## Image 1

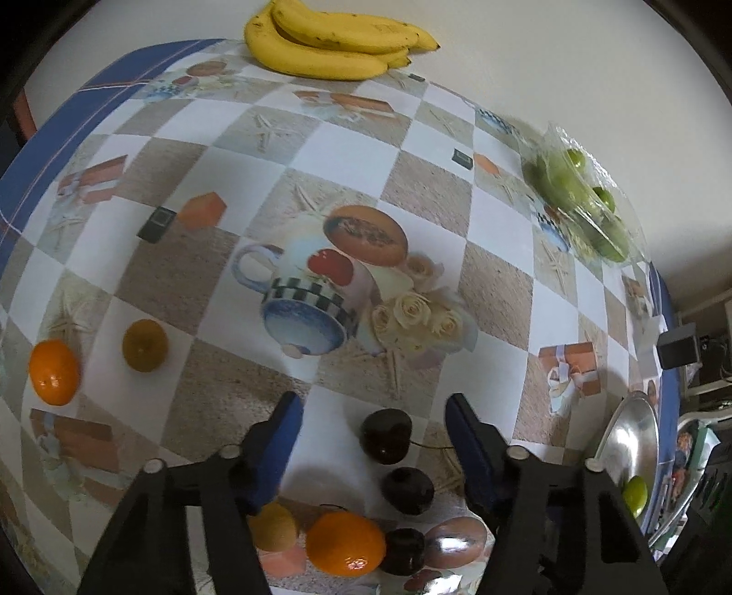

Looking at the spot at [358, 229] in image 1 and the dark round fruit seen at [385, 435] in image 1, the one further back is the spot at [358, 229] in image 1.
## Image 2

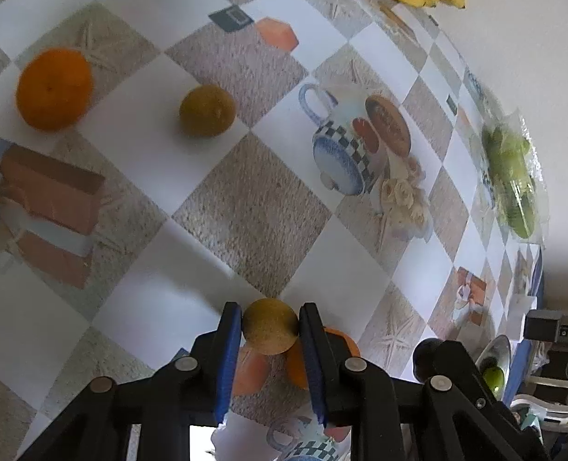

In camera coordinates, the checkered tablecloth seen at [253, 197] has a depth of 141 mm.
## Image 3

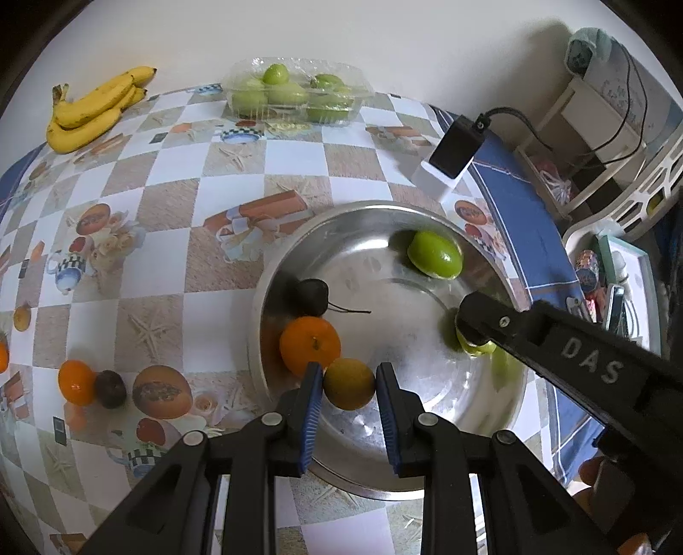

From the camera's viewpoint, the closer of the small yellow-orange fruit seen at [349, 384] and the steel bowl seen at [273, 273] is the small yellow-orange fruit.
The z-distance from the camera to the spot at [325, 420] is 171 mm.
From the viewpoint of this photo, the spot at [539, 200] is 384 mm away.
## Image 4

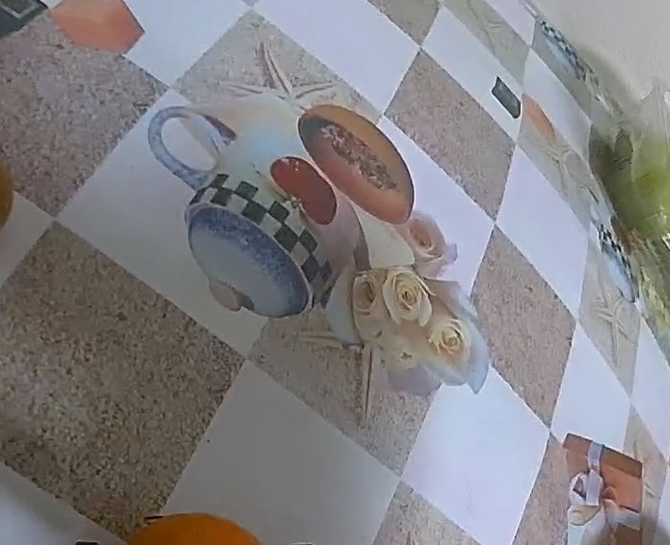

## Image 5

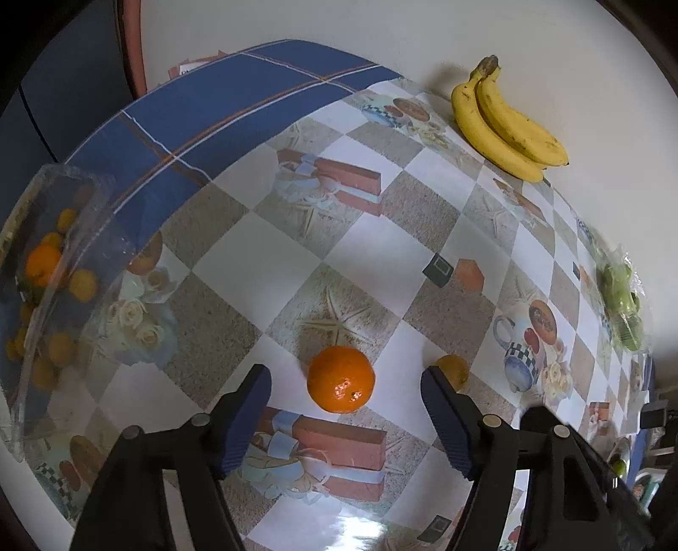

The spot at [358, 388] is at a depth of 125 mm.
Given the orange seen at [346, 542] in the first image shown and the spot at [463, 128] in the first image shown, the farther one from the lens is the spot at [463, 128] in the first image shown.
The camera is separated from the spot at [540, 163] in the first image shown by 234 mm.
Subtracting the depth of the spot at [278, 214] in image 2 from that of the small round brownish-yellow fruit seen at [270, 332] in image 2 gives -32 mm.
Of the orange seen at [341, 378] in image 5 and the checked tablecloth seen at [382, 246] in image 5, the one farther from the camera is the checked tablecloth.
